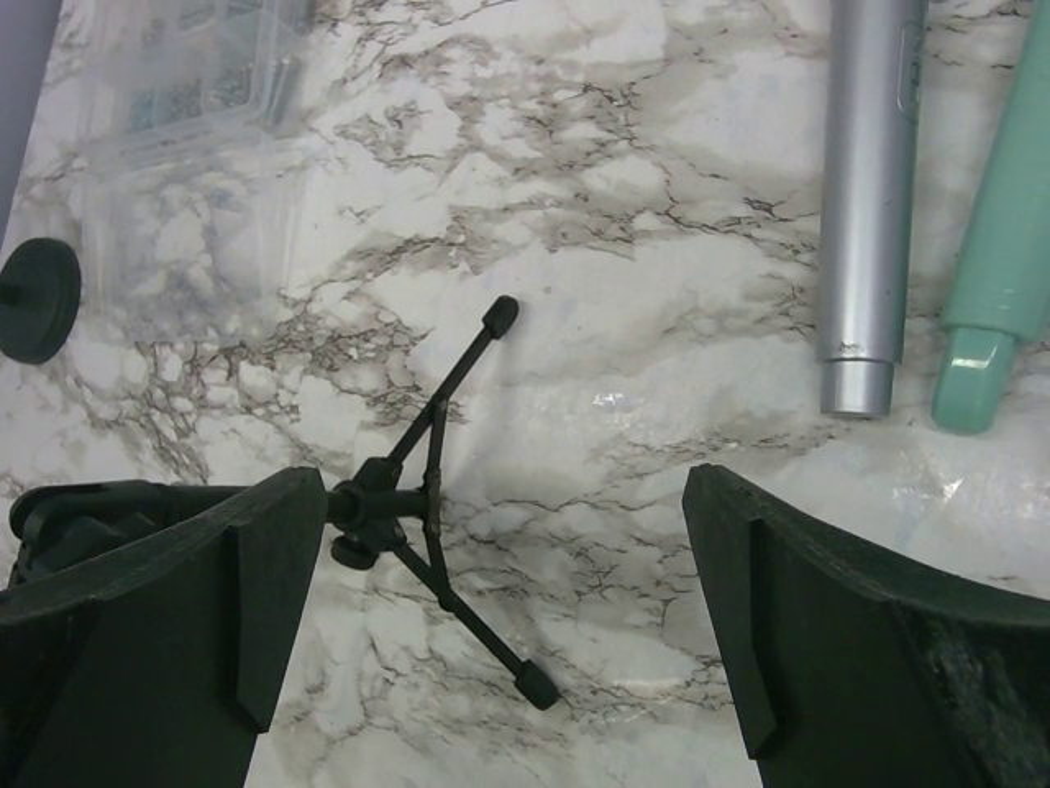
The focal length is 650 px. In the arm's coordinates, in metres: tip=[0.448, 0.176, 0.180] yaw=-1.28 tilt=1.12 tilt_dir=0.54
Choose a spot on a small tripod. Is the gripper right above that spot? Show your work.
Small tripod: pixel (68, 526)
Spot straight below the gripper: (676, 500)
Offset right in the image ≈ -0.121 m
Offset up in the image ≈ -0.009 m
Image right, in the arm's axes = (cos(yaw), sin(yaw)) = (cos(-1.28), sin(-1.28)) = (0.287, -0.958)
Image up, in the arm's axes = (-sin(yaw), cos(yaw)) = (0.958, 0.287)
Move = offset right × image right + offset up × image up = -0.121 × (0.287, -0.958) + (-0.009) × (0.958, 0.287) = (-0.043, 0.113) m
Goal = tip + move = (0.448, 0.176) + (-0.043, 0.113) = (0.405, 0.289) m
Length of the move = √((-0.043)² + 0.113²) = 0.121 m
Lined up (within 0.02 m)? 0.121 ≥ 0.02, so no
